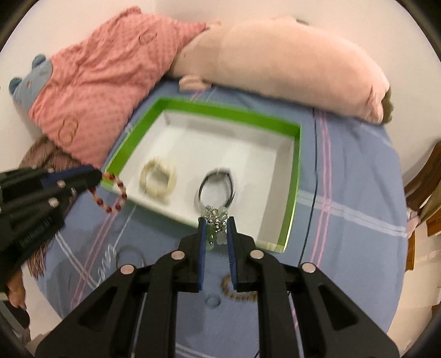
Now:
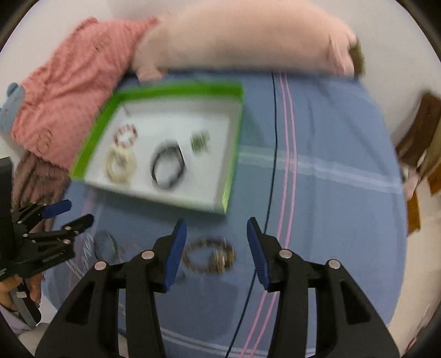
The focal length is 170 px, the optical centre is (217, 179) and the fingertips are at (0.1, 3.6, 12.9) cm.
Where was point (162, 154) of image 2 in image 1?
[209, 178]
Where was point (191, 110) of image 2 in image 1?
[239, 135]
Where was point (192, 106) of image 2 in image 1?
[240, 132]
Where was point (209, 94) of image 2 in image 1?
[261, 125]
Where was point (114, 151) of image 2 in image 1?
[154, 163]
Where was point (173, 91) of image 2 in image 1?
[223, 111]
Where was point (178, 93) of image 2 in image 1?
[228, 115]
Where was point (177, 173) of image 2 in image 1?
[227, 203]
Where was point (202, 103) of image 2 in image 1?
[252, 131]
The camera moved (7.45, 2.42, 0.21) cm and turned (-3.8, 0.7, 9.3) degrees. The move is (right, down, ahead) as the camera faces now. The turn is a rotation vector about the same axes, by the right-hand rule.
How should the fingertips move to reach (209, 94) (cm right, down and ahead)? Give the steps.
Match in image 1: (261, 125)
Lens distortion: too large to triangulate
Depth ≈ 27.2 cm
Right of the camera ≈ -1.6 cm
Down from the camera ≈ -14.9 cm
From the fingertips = (right, down, depth) - fingertips = (-1.6, -14.9, 27.2) - (0.1, 3.6, 12.9) = (-1.7, -18.5, 14.3) cm
Between the fingers? no
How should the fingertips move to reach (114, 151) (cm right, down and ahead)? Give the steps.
Match in image 1: (154, 163)
Lens distortion: too large to triangulate
Depth ≈ 25.9 cm
Right of the camera ≈ -18.4 cm
Down from the camera ≈ -5.0 cm
From the fingertips = (right, down, depth) - fingertips = (-18.4, -5.0, 25.9) - (0.1, 3.6, 12.9) = (-18.5, -8.6, 13.0) cm
Between the fingers? no
